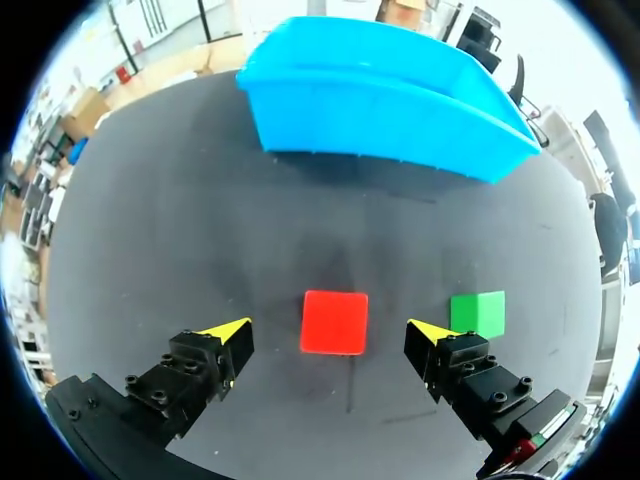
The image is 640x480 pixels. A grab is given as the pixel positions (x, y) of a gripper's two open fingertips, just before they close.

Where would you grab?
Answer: [[284, 317], [375, 320]]

